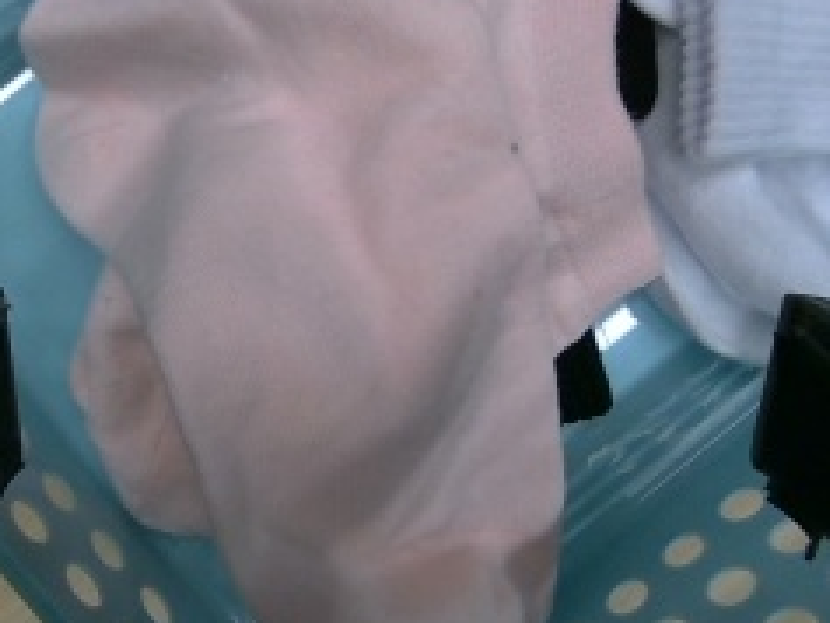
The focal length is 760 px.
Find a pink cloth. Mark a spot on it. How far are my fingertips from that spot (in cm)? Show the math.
Where the fingertips would meet: pixel (379, 327), depth ≈ 11.4 cm
Pink cloth: pixel (337, 155), depth ≈ 13.5 cm
Ahead = object depth - fingertip depth = 13.5 - 11.4 = 2.1 cm
Right of the fingertips ≈ -0.6 cm
Down from the fingertips ≈ -2.9 cm
Straight-line distance = √(ahead² + right² + down²) = √(2.1² + (-0.6)² + (-2.9)²) = 3.6 cm
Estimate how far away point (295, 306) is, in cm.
13.1
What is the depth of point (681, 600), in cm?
14.4
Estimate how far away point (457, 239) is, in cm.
13.4
